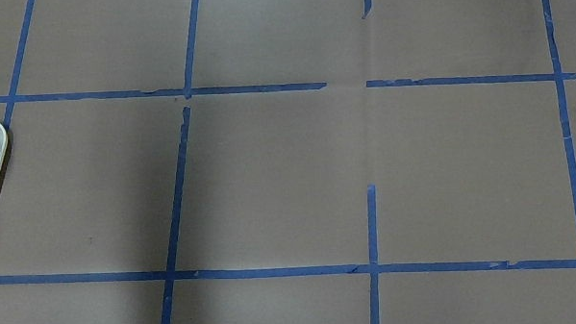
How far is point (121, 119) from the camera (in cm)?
88.4
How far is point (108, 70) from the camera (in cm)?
91.2
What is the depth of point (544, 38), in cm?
89.8
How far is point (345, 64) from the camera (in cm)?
90.0
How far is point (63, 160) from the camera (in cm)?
86.4
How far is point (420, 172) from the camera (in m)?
0.830
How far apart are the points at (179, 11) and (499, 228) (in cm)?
52.3
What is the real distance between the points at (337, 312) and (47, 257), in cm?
35.6
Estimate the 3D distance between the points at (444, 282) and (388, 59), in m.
0.298
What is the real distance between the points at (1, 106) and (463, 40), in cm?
62.7
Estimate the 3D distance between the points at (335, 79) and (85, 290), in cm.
39.9
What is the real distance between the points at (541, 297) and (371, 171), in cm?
24.5
